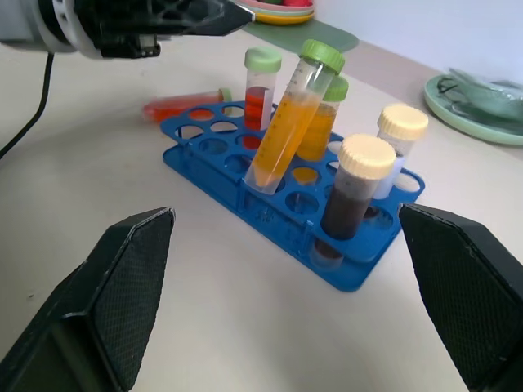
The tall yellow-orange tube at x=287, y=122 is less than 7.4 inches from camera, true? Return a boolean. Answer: False
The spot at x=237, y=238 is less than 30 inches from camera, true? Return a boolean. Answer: True
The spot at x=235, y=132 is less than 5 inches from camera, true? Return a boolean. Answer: False
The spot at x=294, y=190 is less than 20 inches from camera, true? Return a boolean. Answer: True
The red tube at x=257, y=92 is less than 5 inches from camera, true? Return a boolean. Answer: False
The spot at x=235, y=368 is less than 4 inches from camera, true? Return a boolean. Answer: False
